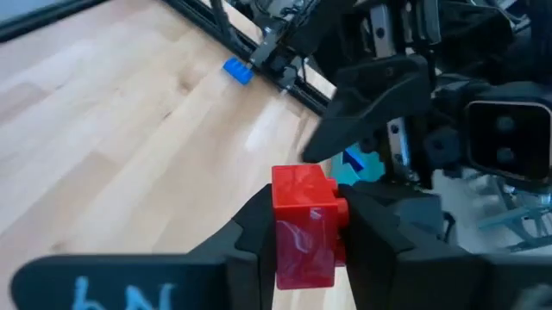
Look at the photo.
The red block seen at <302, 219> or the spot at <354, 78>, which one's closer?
I'd say the red block seen at <302, 219>.
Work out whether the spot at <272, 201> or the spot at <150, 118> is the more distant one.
Farther: the spot at <150, 118>
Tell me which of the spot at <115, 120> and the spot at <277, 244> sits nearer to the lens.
The spot at <277, 244> is closest.
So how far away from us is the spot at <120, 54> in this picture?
The spot at <120, 54> sits about 0.503 m away.
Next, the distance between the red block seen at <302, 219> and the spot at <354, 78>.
0.130 m or so.
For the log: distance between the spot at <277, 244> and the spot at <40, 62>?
Around 0.508 m.
